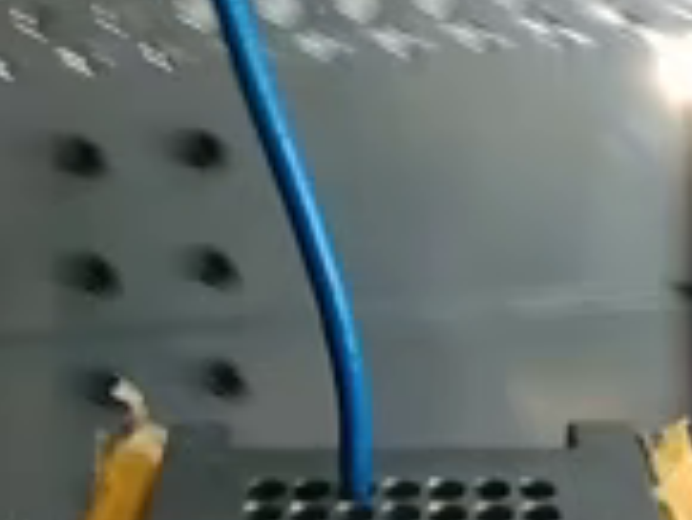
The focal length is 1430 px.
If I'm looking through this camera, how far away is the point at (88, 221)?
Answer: 14.5 in
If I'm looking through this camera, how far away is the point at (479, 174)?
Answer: 14.8 in
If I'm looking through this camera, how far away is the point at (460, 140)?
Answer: 14.7 in
